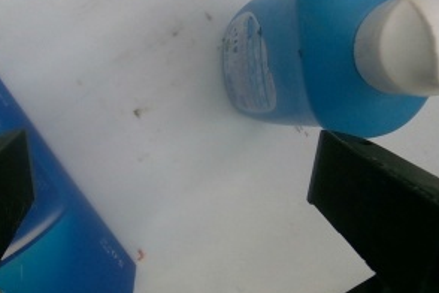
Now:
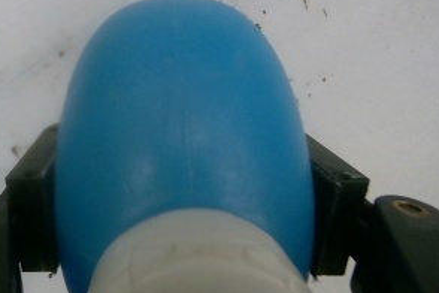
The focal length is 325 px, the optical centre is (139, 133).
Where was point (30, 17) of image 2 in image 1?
[151, 8]
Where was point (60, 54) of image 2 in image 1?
[174, 34]
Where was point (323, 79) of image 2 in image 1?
hidden
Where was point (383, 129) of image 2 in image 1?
hidden
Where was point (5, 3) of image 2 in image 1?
out of view
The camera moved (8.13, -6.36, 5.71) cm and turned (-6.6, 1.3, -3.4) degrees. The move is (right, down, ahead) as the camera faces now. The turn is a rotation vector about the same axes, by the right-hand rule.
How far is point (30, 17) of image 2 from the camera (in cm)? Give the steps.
In image 1: (151, 8)
Lens distortion: small
Without the rotation = (151, 8) rotated by (6.6, -1.3, 3.4) degrees = (153, -36)
Disparity in x = 153 - 30 = 123 px
Pixels from centre = 153 - 139 = 14 px
Depth = (focal length · move right - pixels from centre · move ahead) / disparity = (325 · 8.13 - 14 · 5.71) / 123 = (2642.25 - 79.94) / 123 = 2562.31 / 123 = 20.8 cm
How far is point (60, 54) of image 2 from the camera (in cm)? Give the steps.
In image 1: (174, 34)
Lens distortion: small
Without the rotation = (174, 34) rotated by (6.6, -1.3, 3.4) degrees = (175, -6)
Disparity in x = 175 - 60 = 115 px
Pixels from centre = 175 - 139 = 36 px
Depth = (focal length · move right - pixels from centre · move ahead) / disparity = (325 · 8.13 - 36 · 5.71) / 115 = (2642.25 - 205.56) / 115 = 2436.69 / 115 = 21.2 cm
